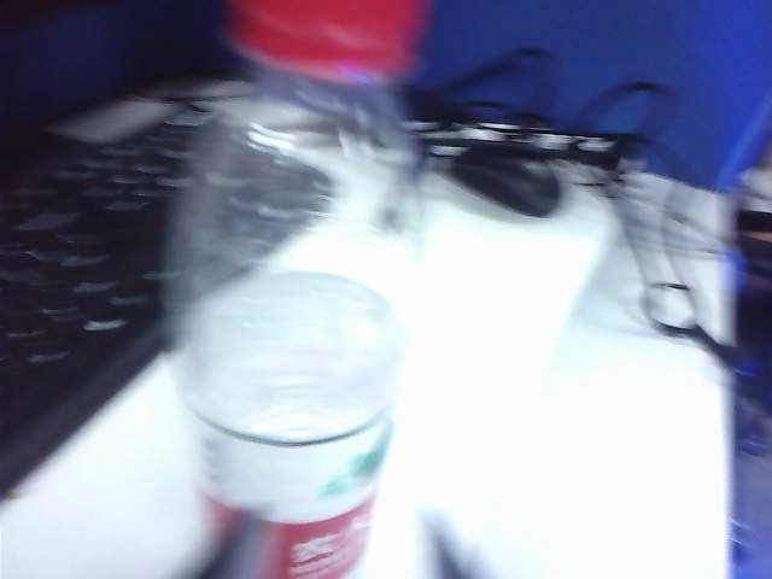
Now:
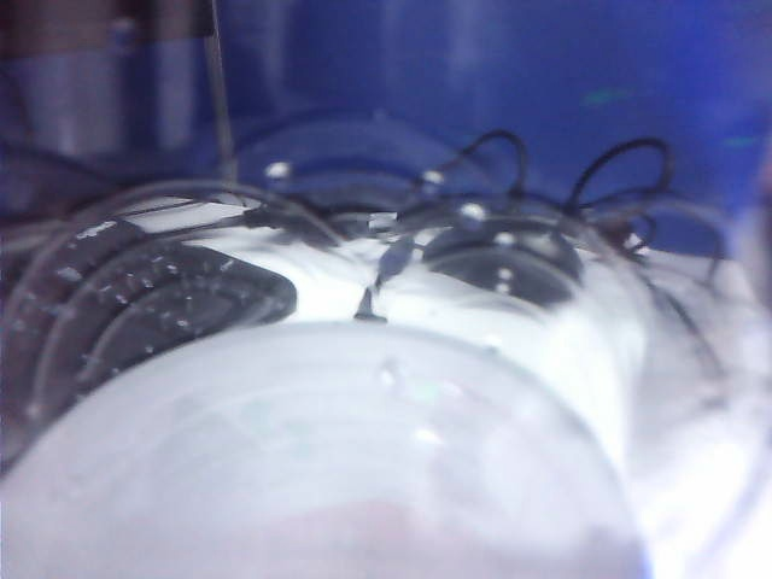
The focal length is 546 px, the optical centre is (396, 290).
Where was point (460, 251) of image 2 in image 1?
[472, 168]
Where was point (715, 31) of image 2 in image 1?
out of view
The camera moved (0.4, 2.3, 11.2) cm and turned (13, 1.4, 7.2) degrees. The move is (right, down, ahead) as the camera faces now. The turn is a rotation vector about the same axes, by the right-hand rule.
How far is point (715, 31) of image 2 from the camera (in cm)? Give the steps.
Same point in image 1: out of view, so can't triangulate
Estimated depth: about 46.3 cm
